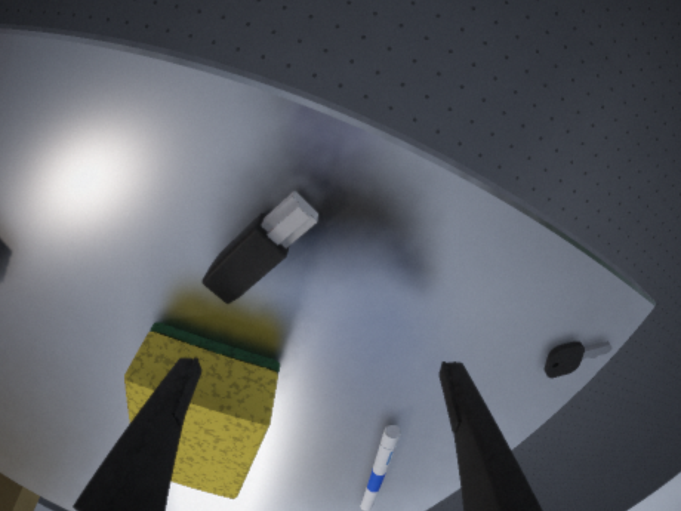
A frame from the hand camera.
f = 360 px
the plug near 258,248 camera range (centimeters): 11.5
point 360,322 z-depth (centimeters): 14.9
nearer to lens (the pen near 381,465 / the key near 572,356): key
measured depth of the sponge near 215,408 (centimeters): 12.6
